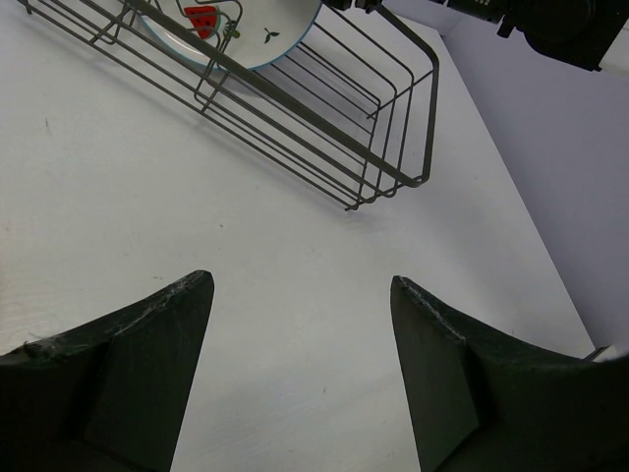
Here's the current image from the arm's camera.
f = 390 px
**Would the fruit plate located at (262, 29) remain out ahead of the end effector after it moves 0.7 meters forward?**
nope

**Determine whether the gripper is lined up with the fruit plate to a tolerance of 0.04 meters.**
nope

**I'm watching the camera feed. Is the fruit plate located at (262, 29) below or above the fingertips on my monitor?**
above

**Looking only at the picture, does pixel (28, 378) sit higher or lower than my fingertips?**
lower

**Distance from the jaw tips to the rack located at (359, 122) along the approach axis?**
0.39 meters

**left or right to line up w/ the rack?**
right

